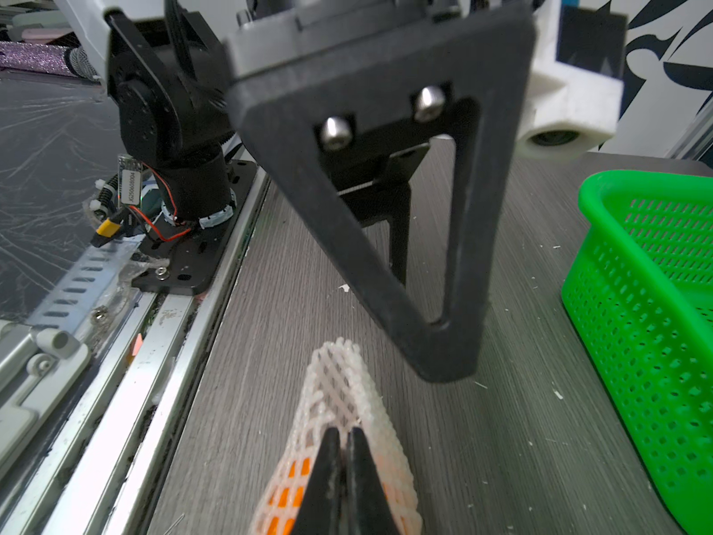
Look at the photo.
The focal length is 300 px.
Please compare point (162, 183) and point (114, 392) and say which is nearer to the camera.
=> Point (114, 392).
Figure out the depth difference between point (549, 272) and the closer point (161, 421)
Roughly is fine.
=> 0.13 m.
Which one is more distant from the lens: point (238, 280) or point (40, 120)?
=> Point (40, 120).
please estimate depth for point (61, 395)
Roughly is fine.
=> 0.18 m.
